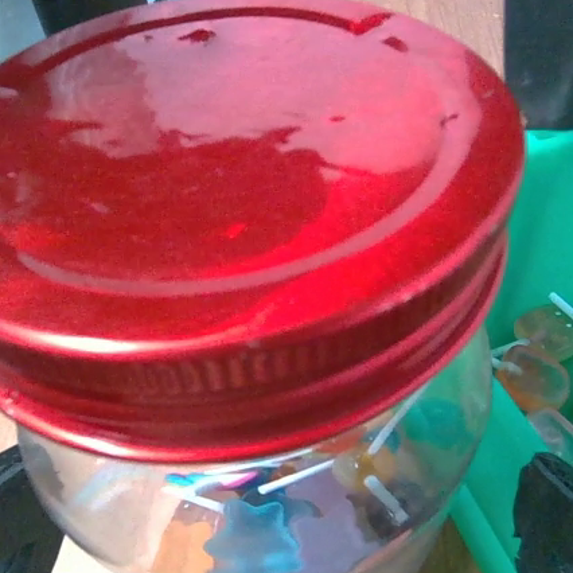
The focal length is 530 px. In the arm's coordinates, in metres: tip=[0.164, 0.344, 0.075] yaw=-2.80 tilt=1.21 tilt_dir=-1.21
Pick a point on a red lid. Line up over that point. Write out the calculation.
Red lid: at (199, 232)
Spot straight below the gripper: (294, 477)
Error right in the image ≈ -0.005 m
Error up in the image ≈ -0.007 m (measured parallel to the ground, though from here the point appears above the landing spot)
Image right, in the arm's axes = (cos(yaw), sin(yaw)) = (cos(-2.80), sin(-2.80)) = (-0.942, -0.335)
Image up, in the arm's axes = (-sin(yaw), cos(yaw)) = (0.335, -0.942)
Move = error right · image right + error up · image up = -0.005 · (-0.942, -0.335) + (-0.007) · (0.335, -0.942) = (0.002, 0.008) m
Target = tip + move = (0.164, 0.344) + (0.002, 0.008) = (0.166, 0.352) m
Length of the move = √(0.002² + 0.008²) = 0.008 m
Lined up before the move (within 0.02 m)? 0.008 < 0.02, so yes
